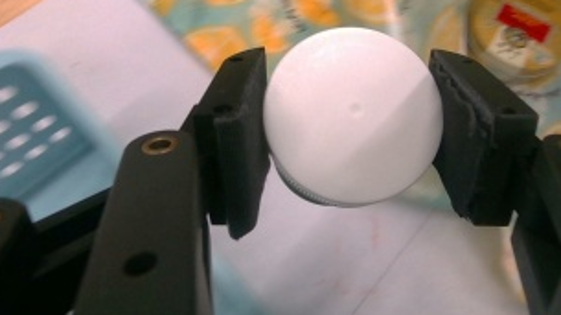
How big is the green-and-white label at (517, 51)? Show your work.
Real size ≈ 3.8 cm
Opposite edges: (495, 34), (542, 70)
Apparent size = √((542 − 495)² + (70 − 34)²) = 59 px
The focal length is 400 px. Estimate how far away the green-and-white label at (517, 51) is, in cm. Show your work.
Distance from the camera = focal length × real size ÷ apparent size = 400 × 3.8 ÷ 59 = 25.8 cm
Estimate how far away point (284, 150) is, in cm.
8.0
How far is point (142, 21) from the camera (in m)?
0.287
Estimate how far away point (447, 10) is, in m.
0.221
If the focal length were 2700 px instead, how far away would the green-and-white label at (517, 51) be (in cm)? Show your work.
Distance from the camera = focal length × real size ÷ apparent size = 2700 × 3.8 ÷ 59 = 173.9 cm
